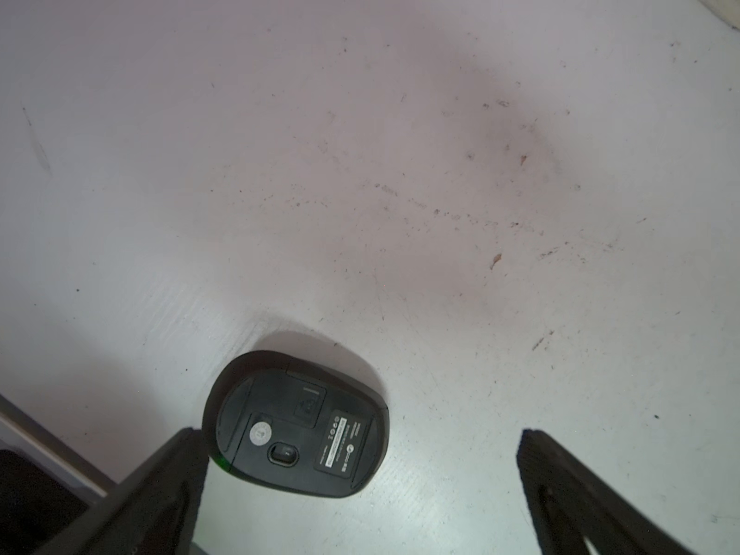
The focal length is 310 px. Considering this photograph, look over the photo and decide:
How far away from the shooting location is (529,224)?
7.73 inches

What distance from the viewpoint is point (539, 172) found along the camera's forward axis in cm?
19.7

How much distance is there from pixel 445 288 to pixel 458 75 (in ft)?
0.413

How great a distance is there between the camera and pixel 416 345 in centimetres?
19.1

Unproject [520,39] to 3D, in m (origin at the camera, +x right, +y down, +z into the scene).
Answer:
(0.096, -0.143, 0.196)

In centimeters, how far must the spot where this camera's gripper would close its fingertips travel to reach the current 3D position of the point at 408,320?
10.0

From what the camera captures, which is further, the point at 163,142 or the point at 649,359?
the point at 649,359

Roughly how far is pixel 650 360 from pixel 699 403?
4.5 cm

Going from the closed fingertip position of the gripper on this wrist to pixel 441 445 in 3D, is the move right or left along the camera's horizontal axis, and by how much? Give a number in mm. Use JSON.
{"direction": "right", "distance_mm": 44}

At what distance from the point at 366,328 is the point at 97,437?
0.532 feet

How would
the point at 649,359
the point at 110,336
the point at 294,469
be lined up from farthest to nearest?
1. the point at 649,359
2. the point at 110,336
3. the point at 294,469

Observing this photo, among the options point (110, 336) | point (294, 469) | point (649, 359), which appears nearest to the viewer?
point (294, 469)

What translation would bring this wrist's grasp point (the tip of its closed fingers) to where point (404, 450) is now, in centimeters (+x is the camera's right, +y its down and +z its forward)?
(2.0, 5.0, 9.5)

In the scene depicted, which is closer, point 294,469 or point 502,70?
point 294,469

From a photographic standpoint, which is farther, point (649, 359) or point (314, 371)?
point (649, 359)

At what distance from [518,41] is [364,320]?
19.3 centimetres

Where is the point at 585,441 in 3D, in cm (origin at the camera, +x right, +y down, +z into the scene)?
(13.8, 9.8, 19.9)

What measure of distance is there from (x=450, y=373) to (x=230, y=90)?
0.207 metres

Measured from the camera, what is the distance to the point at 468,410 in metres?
0.194

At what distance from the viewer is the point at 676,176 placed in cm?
20.4

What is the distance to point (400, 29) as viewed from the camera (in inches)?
7.49

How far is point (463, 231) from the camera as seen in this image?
0.193 metres

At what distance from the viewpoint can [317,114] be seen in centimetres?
18.7

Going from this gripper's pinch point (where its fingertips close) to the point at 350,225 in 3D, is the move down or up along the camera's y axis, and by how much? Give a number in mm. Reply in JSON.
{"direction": "up", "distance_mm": 78}

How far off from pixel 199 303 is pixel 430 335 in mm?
139

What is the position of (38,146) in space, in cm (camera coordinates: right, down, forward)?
(-18.8, -6.9, 17.5)

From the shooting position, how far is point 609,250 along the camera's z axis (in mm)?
200
